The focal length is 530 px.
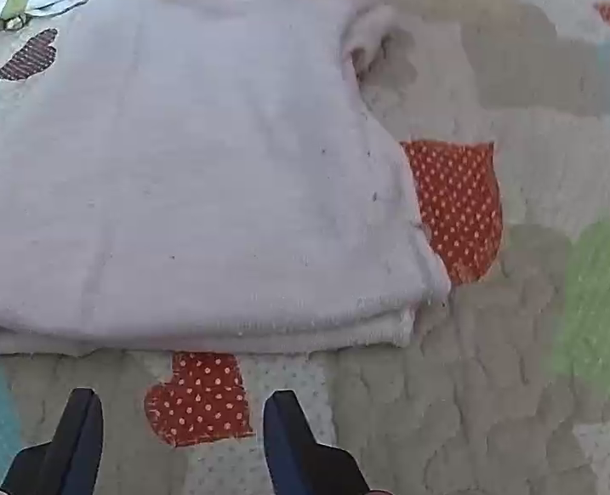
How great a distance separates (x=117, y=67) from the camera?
26.1 centimetres

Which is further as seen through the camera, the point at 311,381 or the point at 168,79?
the point at 168,79

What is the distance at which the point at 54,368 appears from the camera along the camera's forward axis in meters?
0.197

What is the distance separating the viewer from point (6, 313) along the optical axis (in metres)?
0.174

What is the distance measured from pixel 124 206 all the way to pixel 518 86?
22.8cm

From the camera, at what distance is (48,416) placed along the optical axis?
183 millimetres

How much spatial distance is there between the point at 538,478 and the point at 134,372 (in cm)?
15.5

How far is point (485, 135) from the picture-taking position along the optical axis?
25.8cm

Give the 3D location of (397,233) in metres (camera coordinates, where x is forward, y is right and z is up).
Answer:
(0.177, 0.032, 0.005)

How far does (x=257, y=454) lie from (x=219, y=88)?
16.2 cm

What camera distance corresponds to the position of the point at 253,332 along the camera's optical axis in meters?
0.179

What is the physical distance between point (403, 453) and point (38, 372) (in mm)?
151

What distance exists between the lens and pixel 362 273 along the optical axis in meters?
0.177

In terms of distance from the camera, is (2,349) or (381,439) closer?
(381,439)

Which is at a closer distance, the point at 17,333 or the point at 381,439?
the point at 381,439

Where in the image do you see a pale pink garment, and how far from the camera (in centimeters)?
[198,184], 21.2 centimeters

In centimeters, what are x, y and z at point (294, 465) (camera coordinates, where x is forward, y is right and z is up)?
(9.0, -0.1, -3.9)

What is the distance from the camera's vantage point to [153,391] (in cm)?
18.6
